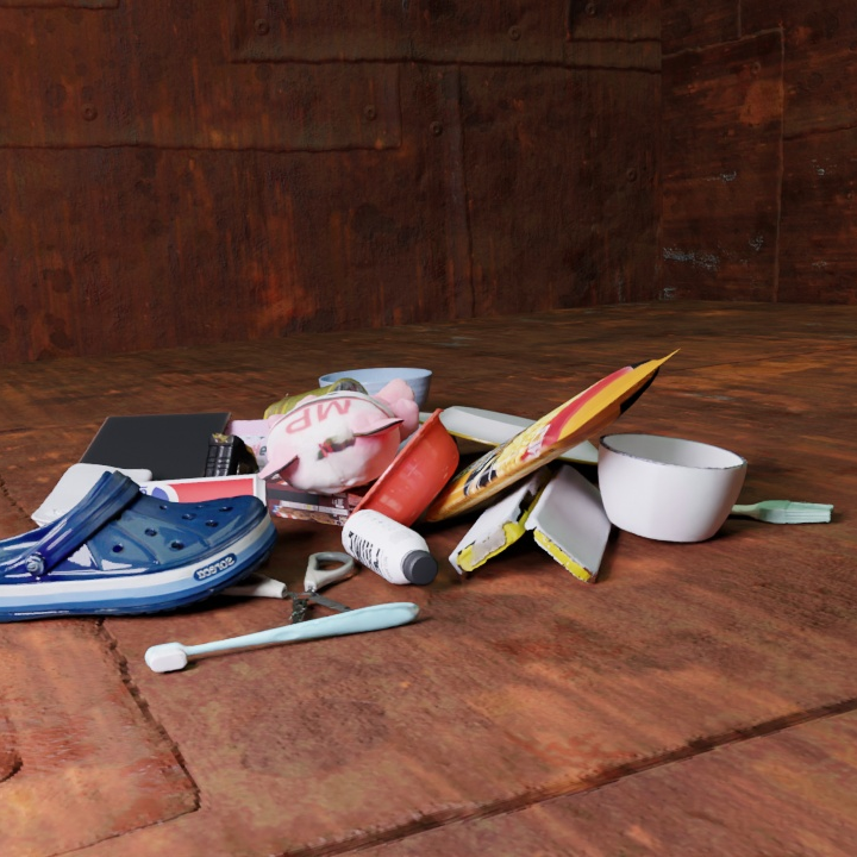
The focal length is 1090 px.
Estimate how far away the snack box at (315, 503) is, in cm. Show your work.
Opposite edges: (265, 489), (365, 494)
Actual span ≈ 9.4 cm
Apparent span = √((365 - 265)² + (494 - 489)²) = 100 px
Depth = focal length × actual span / apparent span = 1090 × 9.4 / 100 = 102.5 cm
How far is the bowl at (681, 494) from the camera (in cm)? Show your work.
Opposite edges: (598, 478), (745, 478)
Actual span ≈ 11.8 cm
Apparent span = 745 - 598 = 147 px
Depth = focal length × actual span / apparent span = 1090 × 11.8 / 147 = 87.5 cm
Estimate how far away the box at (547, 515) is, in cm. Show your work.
Opposite edges: (451, 553), (604, 552)
Actual span ≈ 12.2 cm
Apparent span = √((604 - 451)² + (553 - 552)²) = 153 px
Depth = focal length × actual span / apparent span = 1090 × 12.2 / 153 = 86.9 cm
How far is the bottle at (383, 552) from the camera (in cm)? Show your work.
Opposite edges: (346, 520), (434, 578)
Actual span ≈ 7.9 cm
Apparent span = √((434 - 346)² + (578 - 520)²) = 105 px
Depth = focal length × actual span / apparent span = 1090 × 7.9 / 105 = 82.0 cm
